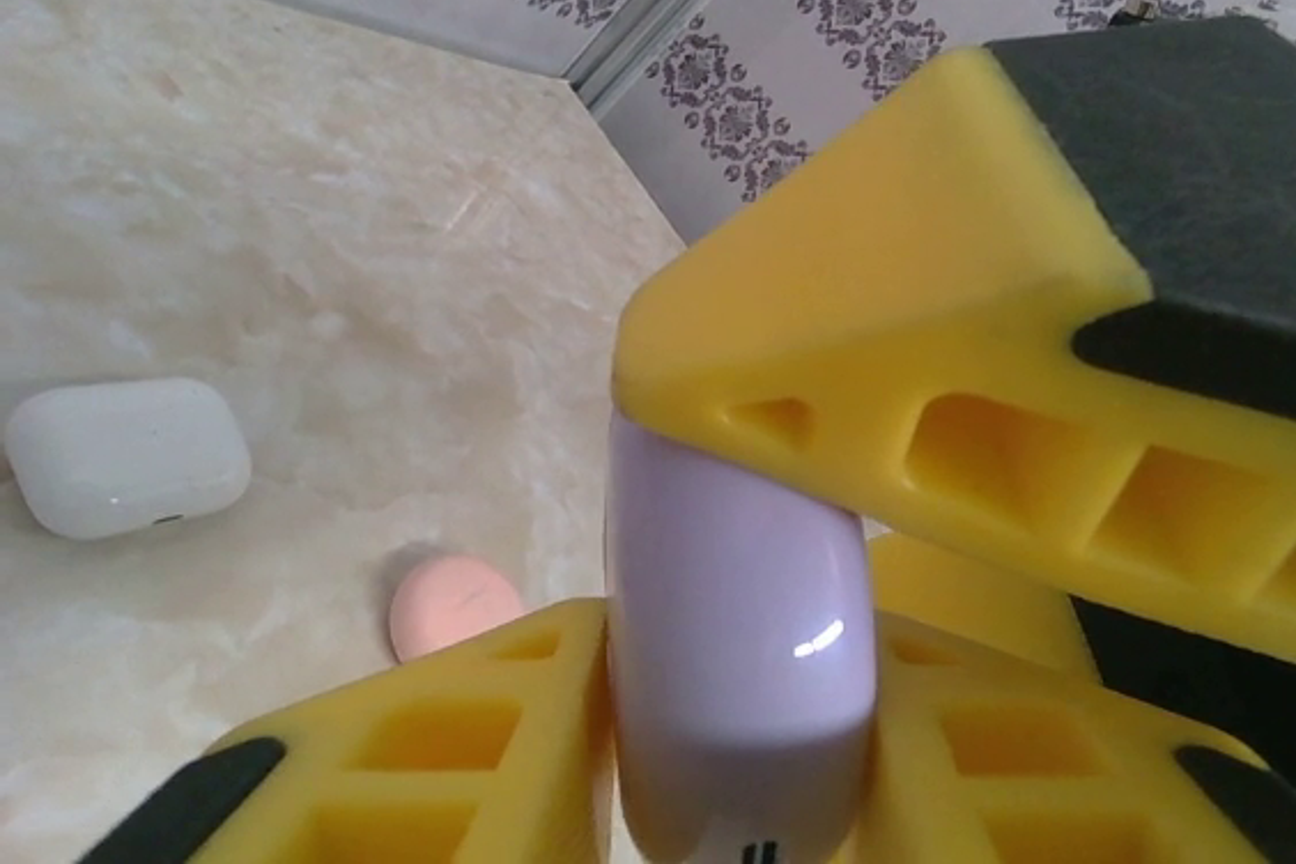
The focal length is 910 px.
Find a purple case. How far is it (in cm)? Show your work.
Location: (738, 614)
Endpoints: (610, 637), (876, 637)
Size in pixels = 876 - 610 = 266 px
Real size ≈ 2.1 cm
Depth = focal length × real size / size in pixels = 910 × 2.1 / 266 = 7.2 cm
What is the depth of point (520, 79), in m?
0.67
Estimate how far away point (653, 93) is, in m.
0.78
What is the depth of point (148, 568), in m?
0.25
